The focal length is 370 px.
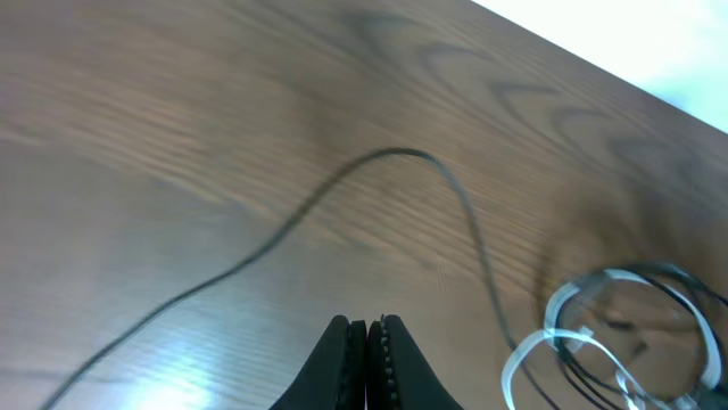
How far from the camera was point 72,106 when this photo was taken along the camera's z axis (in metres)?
0.347

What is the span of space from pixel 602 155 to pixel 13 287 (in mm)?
686

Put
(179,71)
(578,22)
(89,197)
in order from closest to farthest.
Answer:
(89,197) → (179,71) → (578,22)

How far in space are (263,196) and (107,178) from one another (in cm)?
14.5

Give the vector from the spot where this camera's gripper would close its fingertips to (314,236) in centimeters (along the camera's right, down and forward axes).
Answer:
(-5.5, -0.1, 30.2)

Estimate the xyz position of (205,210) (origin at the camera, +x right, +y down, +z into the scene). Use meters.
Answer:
(-0.162, 0.005, 0.371)

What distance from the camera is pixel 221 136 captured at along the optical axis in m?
0.381

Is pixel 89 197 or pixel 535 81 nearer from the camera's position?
pixel 89 197

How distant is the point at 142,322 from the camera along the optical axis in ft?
1.137

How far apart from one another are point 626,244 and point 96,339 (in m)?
0.641

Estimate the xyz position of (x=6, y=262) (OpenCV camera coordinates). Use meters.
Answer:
(-0.318, 0.050, 0.323)

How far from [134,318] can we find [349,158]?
0.868ft

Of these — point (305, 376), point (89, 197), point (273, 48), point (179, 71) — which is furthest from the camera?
point (273, 48)

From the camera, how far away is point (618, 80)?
21.13 inches

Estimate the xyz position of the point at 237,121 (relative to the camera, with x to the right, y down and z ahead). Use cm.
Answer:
(-13.6, -8.8, 38.7)

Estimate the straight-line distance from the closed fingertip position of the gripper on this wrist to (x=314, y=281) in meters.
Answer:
0.307

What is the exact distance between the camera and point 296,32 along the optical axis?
0.413m

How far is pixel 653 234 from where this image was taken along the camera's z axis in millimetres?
528

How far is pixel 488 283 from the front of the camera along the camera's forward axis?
17.68 inches

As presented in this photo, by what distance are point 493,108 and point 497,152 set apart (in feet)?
0.185

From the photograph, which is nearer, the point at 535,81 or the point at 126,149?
the point at 126,149

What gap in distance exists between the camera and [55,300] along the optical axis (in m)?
0.330

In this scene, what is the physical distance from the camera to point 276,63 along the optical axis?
403mm

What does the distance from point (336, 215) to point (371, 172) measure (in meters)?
0.064

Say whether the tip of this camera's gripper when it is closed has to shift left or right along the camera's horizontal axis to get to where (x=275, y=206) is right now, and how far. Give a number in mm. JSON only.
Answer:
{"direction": "left", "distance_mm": 95}

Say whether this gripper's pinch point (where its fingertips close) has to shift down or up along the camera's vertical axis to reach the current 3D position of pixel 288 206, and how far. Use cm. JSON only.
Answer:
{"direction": "up", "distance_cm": 3.2}

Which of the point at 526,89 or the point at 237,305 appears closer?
the point at 237,305
